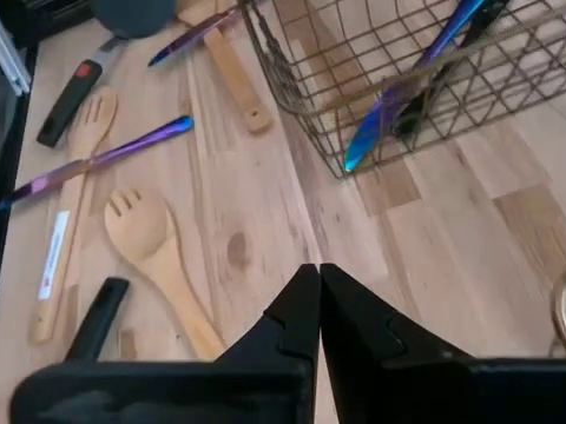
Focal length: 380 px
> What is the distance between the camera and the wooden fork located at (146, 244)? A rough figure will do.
339 mm
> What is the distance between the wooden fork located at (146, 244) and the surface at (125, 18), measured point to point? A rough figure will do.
328 mm
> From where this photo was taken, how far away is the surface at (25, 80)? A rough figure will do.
528 mm
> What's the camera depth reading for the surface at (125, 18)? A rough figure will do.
491 mm
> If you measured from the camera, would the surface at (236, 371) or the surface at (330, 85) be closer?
The surface at (236, 371)
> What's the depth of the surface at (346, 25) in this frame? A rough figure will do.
401 mm
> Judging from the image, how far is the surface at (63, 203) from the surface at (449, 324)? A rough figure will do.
375 mm
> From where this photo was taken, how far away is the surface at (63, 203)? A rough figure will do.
392 mm
